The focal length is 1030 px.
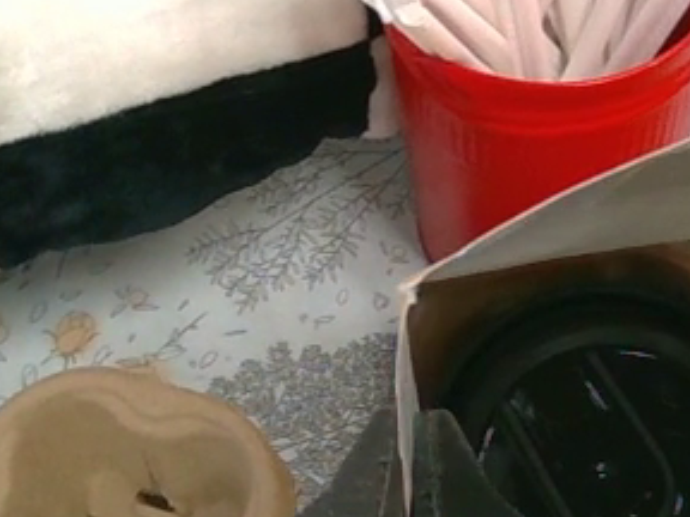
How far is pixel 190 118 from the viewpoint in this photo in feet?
1.15

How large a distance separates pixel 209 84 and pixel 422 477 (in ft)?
0.83

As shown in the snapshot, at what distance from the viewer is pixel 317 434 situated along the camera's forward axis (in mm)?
400

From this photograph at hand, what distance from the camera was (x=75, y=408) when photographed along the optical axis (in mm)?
345

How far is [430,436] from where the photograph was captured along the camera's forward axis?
0.13 m

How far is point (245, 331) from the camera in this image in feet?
1.40

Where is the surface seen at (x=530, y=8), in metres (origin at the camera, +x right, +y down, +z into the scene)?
(0.058, -0.078, 0.320)

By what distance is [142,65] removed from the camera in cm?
33.8

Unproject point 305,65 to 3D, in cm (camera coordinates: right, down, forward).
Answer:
(-1.2, -6.4, 35.0)

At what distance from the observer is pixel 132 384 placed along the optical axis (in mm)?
341

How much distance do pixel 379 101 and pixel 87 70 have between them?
103 millimetres

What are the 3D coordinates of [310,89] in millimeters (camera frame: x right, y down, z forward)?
(-11, -57, 356)

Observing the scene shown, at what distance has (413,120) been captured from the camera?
0.33 m

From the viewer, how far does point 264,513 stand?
0.32m

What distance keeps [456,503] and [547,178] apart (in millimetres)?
224
